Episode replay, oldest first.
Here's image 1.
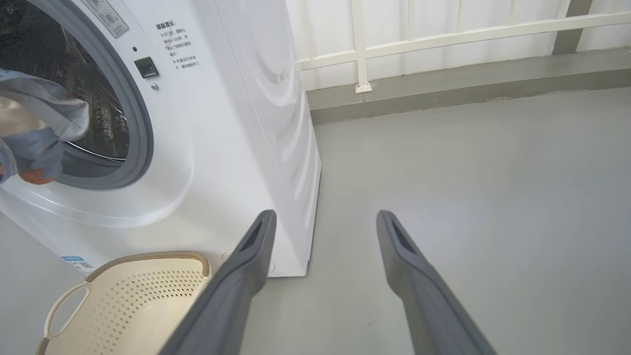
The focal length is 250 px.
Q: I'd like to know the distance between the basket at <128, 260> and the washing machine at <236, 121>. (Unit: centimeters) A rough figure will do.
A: 40
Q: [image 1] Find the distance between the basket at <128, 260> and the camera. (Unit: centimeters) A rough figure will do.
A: 49
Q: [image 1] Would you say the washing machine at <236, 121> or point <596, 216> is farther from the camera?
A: point <596, 216>
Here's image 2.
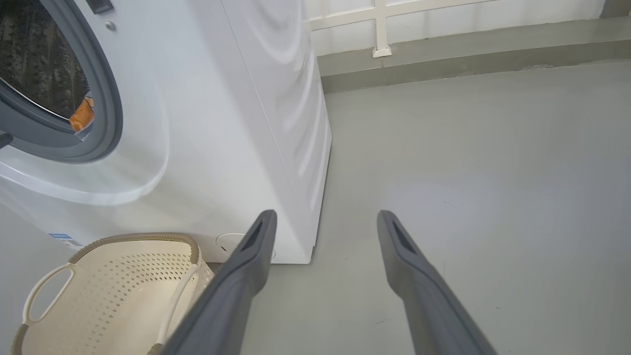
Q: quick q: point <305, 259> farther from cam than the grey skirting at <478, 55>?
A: No
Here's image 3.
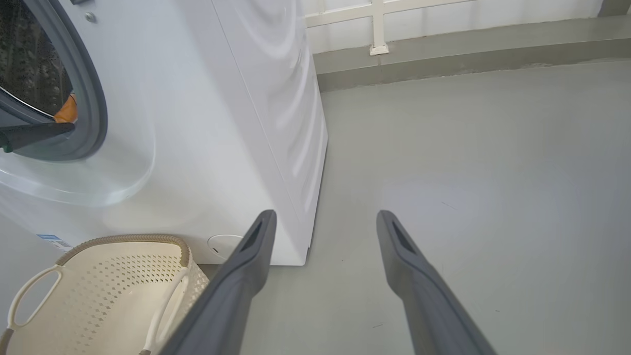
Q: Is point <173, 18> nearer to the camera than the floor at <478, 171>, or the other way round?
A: point <173, 18>
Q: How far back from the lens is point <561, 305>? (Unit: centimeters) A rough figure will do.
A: 30
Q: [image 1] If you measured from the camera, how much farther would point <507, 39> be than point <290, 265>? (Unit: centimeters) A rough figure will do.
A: 43
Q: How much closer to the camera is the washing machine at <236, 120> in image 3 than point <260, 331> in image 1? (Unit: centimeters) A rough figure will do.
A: 20
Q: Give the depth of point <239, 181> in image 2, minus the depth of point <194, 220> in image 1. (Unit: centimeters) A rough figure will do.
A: -10
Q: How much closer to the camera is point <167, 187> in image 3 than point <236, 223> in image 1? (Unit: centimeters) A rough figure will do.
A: 8
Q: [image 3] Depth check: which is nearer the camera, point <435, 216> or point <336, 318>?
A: point <336, 318>
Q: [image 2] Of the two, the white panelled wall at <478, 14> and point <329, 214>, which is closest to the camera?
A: point <329, 214>
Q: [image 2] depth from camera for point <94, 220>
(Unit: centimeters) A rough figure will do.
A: 43
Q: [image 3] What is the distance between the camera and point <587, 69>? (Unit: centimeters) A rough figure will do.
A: 66
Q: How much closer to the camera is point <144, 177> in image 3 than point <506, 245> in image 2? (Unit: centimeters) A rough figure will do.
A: 6
